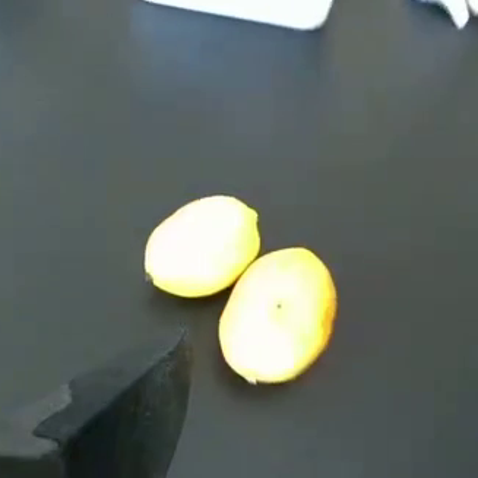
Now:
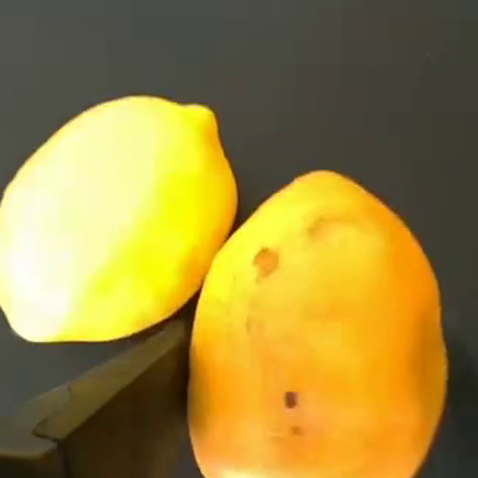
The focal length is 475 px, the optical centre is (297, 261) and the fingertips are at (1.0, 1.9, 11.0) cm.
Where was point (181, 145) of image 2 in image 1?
[242, 222]
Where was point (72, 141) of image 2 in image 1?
[194, 208]
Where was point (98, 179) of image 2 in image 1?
[205, 225]
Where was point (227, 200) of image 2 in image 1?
[253, 251]
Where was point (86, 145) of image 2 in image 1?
[199, 213]
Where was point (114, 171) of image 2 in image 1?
[213, 224]
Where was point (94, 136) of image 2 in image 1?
[205, 209]
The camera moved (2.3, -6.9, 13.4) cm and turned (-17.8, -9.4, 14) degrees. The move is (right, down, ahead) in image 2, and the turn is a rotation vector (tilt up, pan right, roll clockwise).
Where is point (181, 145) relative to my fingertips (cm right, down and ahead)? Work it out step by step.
Same point in image 1: (242, 222)
Lens distortion: small
Without the rotation = (242, 222) rotated by (17.8, 9.4, -14) degrees = (292, 73)
Parallax in x = 292 − 181 = 111 px
Pixels from centre = 292 − 297 = -5 px
Depth = (focal length × move right − pixels from centre × move ahead) ÷ parallax = (475 × 2.3 − (-5) × 13.4) ÷ 111 = (1092.5 − (-67)) ÷ 111 = 1159.5 ÷ 111 = 10.4 cm
Right of the camera = (x − centre x) × depth ÷ focal length = (181 − 297) × 10.4 ÷ 475 = -2.5 cm
Down from the camera = (y − centre y) × depth ÷ focal length = (145 − 261) × 10.4 ÷ 475 = -2.5 cm
Offset = (right, down, depth) − fingertips = (-2.5, -2.5, 10.4) − (1.0, 1.9, 11.0) = (-3.5, -4.4, -0.6) cm
Between the fingers? no
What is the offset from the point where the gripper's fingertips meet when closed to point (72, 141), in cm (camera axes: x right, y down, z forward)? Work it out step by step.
Same point in image 1: (194, 208)
Lens distortion: small
Without the rotation = (194, 208) rotated by (17.8, 9.4, -14) degrees = (239, 72)
Parallax in x = 239 − 72 = 167 px
Pixels from centre = 239 − 297 = -58 px
Depth = (focal length × move right − pixels from centre × move ahead) ÷ parallax = (475 × 2.3 − (-58) × 13.4) ÷ 167 = (1092.5 − (-777.2)) ÷ 167 = 1869.7 ÷ 167 = 11.2 cm
Right of the camera = (x − centre x) × depth ÷ focal length = (72 − 297) × 11.2 ÷ 475 = -5.3 cm
Down from the camera = (y − centre y) × depth ÷ focal length = (141 − 261) × 11.2 ÷ 475 = -2.8 cm
Offset = (right, down, depth) − fingertips = (-5.3, -2.8, 11.2) − (1.0, 1.9, 11.0) = (-6.3, -4.7, 0.2) cm
Between the fingers? no
